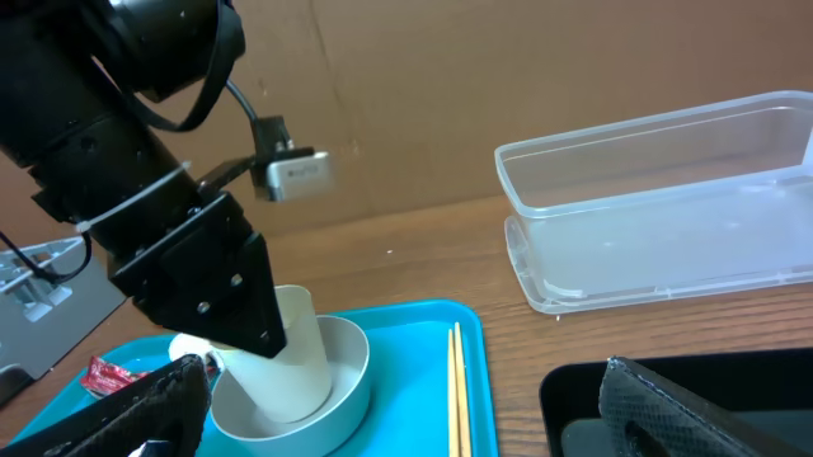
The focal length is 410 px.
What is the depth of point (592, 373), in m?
0.25
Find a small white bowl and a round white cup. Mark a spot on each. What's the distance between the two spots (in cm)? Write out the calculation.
Small white bowl: at (309, 437), depth ≈ 26.8 cm
Round white cup: at (286, 382), depth ≈ 29.2 cm
Offset in the image plane ≈ 3.5 cm
Depth offset = 29.2 - 26.8 = 2.4 cm
Straight-line distance = sqrt(offset in the image plane^2 + depth offset^2) = sqrt(3.5^2 + 2.4^2) = 4.2 cm
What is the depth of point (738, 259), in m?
0.34
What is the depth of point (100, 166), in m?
0.19
